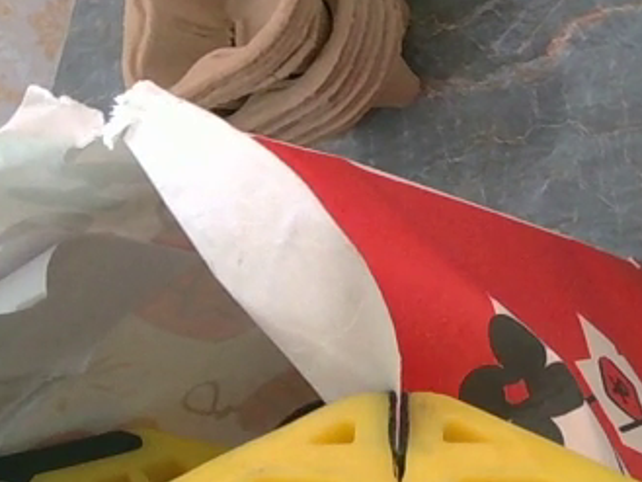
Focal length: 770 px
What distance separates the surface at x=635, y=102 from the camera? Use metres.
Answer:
0.291 metres
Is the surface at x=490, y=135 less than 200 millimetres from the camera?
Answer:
No
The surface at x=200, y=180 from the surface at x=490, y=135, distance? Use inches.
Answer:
10.5 inches
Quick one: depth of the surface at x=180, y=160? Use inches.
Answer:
3.7 inches
